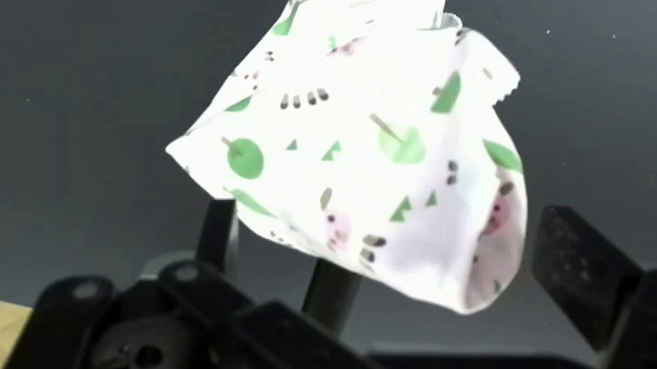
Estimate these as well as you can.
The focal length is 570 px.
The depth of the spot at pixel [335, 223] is 172mm.
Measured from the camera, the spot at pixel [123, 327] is 107mm away.
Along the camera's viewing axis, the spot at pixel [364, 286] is 497mm out.
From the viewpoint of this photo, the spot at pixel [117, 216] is 453mm away.
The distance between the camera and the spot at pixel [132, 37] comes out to 387mm.
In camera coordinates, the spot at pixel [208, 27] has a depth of 387mm.
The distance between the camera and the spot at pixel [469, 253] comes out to 165mm.
